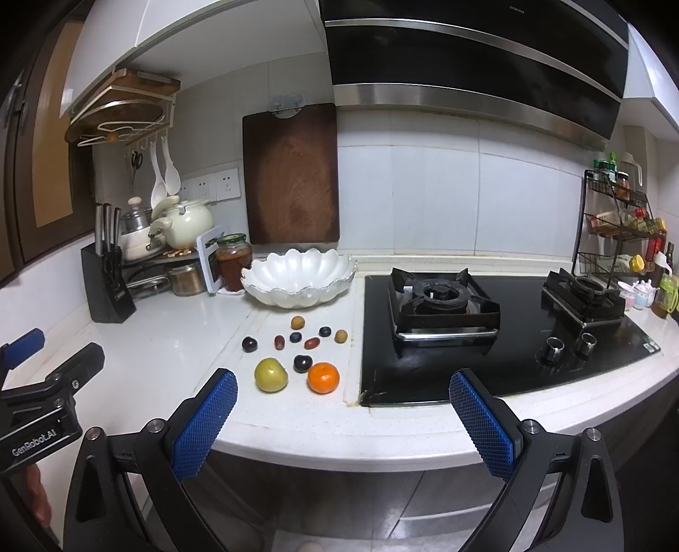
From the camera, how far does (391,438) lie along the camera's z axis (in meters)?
0.28

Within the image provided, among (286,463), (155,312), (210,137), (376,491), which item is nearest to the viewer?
(286,463)

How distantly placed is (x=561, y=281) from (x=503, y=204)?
0.935 ft

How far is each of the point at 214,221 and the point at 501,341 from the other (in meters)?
0.84

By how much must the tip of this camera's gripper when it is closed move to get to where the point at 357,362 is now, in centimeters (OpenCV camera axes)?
(2.2, 7.7, 28.2)

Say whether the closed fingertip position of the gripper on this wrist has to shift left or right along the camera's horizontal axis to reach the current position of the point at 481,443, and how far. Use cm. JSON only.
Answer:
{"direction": "right", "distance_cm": 4.9}

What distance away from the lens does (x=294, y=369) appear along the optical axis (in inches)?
15.70

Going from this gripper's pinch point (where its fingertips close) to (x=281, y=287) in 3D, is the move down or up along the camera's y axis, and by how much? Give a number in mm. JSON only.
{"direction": "up", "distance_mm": 49}

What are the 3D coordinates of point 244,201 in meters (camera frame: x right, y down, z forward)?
(-0.298, -0.274, 0.718)

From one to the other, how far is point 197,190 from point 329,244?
47.2 cm

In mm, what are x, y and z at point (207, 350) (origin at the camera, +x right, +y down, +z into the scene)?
(-259, 111, 445)

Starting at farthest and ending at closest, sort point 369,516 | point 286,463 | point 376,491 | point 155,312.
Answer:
1. point 155,312
2. point 369,516
3. point 376,491
4. point 286,463

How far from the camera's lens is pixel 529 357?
36.3 cm

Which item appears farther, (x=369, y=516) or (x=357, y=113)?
(x=357, y=113)

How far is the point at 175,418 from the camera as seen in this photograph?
67mm

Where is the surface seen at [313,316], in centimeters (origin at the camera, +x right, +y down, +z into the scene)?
(-6.2, 5.3, 54.6)

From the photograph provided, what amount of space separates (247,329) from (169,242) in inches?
15.26

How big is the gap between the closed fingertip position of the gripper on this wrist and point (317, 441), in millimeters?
208

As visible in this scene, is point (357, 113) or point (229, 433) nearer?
point (229, 433)

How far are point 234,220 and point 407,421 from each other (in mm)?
727

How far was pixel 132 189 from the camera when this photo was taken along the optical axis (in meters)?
0.63

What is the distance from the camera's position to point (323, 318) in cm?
53.6

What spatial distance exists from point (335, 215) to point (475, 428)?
0.66m

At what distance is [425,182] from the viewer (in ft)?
2.14

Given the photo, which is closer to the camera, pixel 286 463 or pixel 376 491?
pixel 286 463

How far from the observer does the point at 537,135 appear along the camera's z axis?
20.89 inches

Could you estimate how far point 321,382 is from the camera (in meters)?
0.34
